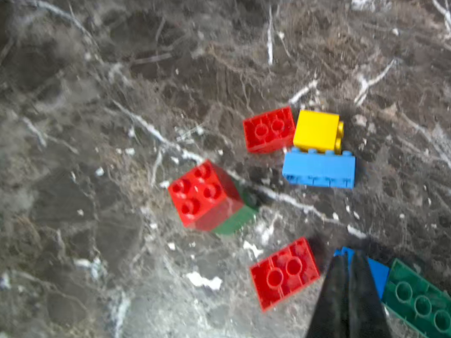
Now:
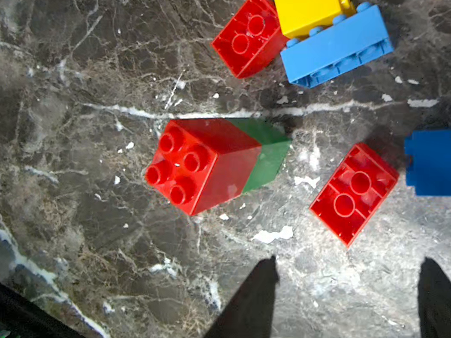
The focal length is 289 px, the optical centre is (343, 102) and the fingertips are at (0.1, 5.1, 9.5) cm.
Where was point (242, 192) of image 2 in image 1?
[211, 231]
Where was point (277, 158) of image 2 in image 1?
[241, 220]
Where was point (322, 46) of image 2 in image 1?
[312, 163]
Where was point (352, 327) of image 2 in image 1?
out of view
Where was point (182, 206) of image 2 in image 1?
[184, 219]
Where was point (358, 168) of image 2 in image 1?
[297, 255]
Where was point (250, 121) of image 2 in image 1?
[238, 183]
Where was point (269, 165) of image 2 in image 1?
[233, 222]
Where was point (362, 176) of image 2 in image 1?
[296, 263]
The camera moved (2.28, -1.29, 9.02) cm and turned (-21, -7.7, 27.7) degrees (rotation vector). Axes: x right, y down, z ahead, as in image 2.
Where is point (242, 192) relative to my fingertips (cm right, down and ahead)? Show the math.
Match in image 1: (211, 231)
Lens distortion: small, but non-square pixels can throw off triangulation
Depth by eye ≈ 17.1 cm
Right of the camera ≈ -6.0 cm
Down from the camera ≈ 4.9 cm
Offset = (right, down, depth) - fingertips = (-6.0, 4.9, 17.1) - (0.1, 5.1, 9.5) = (-6.1, -0.2, 7.6) cm
Would the fingertips close on that exact spot? no
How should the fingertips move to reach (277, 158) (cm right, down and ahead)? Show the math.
Match in image 1: (241, 220)
Lens distortion: small, but non-square pixels can throw off triangulation
Depth by eye ≈ 19.6 cm
Right of the camera ≈ -4.5 cm
Down from the camera ≈ 3.5 cm
Offset = (right, down, depth) - fingertips = (-4.5, 3.5, 19.6) - (0.1, 5.1, 9.5) = (-4.6, -1.6, 10.1) cm
Would the fingertips close on that exact spot? no
